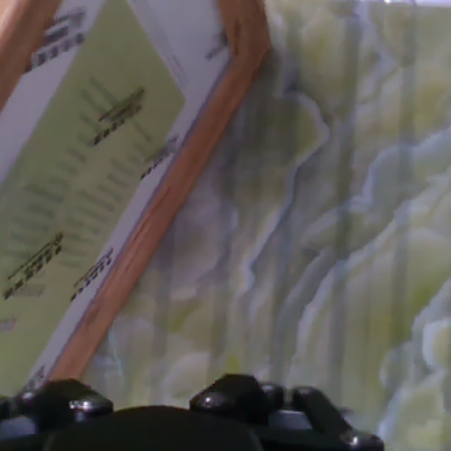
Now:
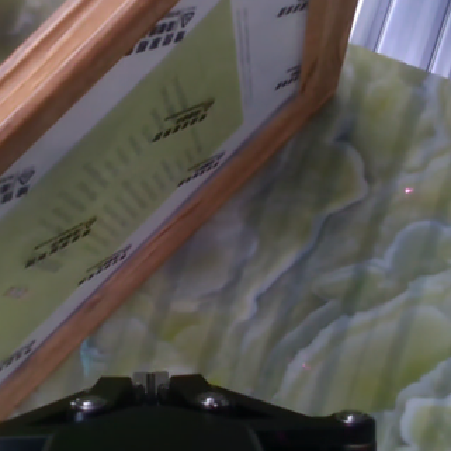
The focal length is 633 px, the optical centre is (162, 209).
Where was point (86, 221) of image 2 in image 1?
[53, 239]
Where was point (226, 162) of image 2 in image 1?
[183, 143]
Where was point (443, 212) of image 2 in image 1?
[408, 133]
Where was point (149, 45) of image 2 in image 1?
[48, 56]
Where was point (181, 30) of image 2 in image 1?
[78, 32]
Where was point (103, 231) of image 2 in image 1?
[76, 243]
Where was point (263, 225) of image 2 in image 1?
[238, 194]
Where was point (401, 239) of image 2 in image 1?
[374, 171]
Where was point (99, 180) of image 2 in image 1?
[50, 196]
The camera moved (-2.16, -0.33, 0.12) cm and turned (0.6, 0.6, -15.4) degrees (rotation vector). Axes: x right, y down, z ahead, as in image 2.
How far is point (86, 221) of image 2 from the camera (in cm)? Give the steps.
Match in image 1: (53, 239)
Lens distortion: small
With the camera's turn undone = (53, 239) rotated by (-0.6, -0.6, 15.4) degrees = (41, 215)
Shift in x = 41 - 86 = -45 px
Pixels from centre = 41 - 162 = -121 px
Depth = (focal length * move right - pixels from centre * move ahead) / shift = (633 * (-2.16) - (-121) * 0.12) / (-45) = (-1367.28 - (-14.52)) / (-45) = -1352.76 / (-45) = 30.1 cm
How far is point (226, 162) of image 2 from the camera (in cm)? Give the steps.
Match in image 1: (183, 143)
Lens distortion: small
With the camera's turn undone = (183, 143) rotated by (-0.6, -0.6, 15.4) degrees = (192, 157)
Shift in x = 192 - 226 = -34 px
Pixels from centre = 192 - 162 = 30 px
Depth = (focal length * move right - pixels from centre * move ahead) / shift = (633 * (-2.16) - 30 * 0.12) / (-34) = (-1367.28 - 3.6) / (-34) = -1370.88 / (-34) = 40.3 cm
